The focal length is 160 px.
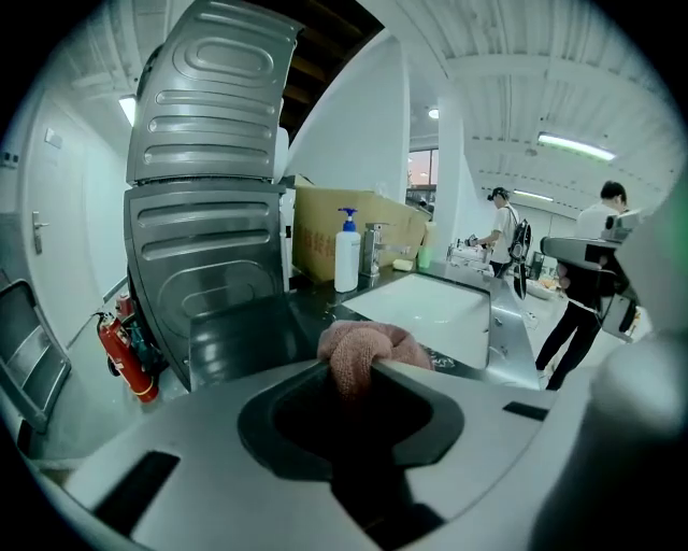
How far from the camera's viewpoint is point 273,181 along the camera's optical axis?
1.682 feet

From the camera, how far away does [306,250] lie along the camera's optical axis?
0.802m

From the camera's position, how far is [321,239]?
0.702m

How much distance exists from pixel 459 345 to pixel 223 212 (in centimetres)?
67.8

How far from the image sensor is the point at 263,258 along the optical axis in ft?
1.832

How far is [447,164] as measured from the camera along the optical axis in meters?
1.361

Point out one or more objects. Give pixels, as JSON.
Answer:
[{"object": "strip light", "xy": [576, 141]}]

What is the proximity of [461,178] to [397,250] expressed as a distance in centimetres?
171.5

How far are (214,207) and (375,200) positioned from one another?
519mm

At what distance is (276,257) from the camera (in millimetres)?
595

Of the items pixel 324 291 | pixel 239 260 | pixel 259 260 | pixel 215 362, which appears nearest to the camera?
pixel 215 362

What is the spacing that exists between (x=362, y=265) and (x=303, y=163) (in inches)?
71.62

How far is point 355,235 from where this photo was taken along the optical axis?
380 mm

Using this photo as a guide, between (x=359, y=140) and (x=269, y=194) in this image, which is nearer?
(x=269, y=194)

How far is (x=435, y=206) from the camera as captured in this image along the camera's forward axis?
5.173ft

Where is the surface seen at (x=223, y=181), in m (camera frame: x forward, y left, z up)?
(0.384, 0.381, 0.295)

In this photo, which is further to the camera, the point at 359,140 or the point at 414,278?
the point at 359,140

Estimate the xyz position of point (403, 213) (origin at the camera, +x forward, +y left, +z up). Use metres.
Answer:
(0.628, -0.233, 0.264)
